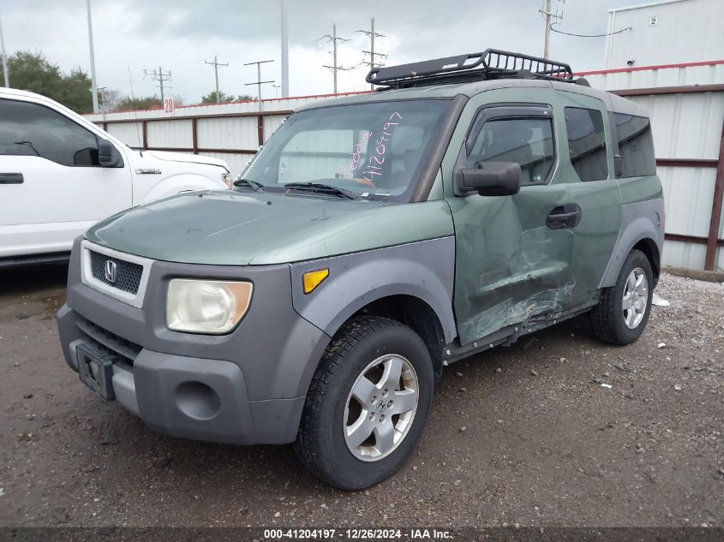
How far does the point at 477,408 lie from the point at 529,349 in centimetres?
126

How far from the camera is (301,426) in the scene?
2428 mm

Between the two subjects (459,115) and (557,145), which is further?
(557,145)

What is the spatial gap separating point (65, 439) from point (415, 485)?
6.34 ft

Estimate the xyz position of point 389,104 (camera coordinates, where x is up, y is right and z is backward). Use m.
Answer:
(0.98, 0.16, -3.34)

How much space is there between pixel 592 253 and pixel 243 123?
11.7m

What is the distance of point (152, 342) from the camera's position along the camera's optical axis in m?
2.29

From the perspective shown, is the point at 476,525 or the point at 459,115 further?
the point at 459,115

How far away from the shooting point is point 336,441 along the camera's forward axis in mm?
2457

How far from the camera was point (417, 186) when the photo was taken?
2895 mm

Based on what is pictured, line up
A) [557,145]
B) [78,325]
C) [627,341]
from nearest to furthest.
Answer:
[78,325] < [557,145] < [627,341]

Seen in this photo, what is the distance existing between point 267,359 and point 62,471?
1428 mm

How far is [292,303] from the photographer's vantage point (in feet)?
7.38

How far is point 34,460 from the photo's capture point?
2.91 metres

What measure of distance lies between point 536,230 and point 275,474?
205 centimetres

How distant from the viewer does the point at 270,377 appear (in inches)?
87.8

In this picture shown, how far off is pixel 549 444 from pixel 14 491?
271cm

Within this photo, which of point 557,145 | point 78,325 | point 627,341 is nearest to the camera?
point 78,325

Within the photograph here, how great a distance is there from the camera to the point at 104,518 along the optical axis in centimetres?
247

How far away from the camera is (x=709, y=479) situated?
285 centimetres

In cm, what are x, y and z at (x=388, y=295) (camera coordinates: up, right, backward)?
(-12, 12, -263)

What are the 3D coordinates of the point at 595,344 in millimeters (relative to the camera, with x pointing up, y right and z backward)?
(-616, 1948, -4738)

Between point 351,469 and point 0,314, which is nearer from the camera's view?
point 351,469
